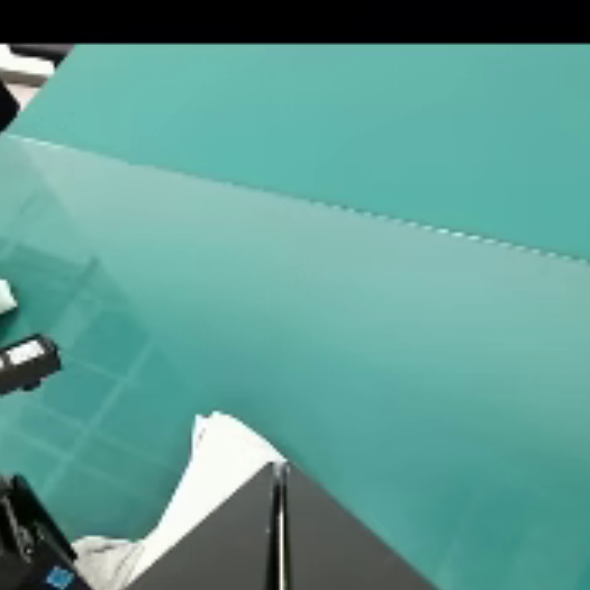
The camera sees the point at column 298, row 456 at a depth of six hundred eighteen millimetres.
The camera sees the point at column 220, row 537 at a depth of one hundred twenty-three millimetres.
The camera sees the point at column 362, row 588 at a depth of one hundred five millimetres.
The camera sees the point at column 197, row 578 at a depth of one hundred eight millimetres.
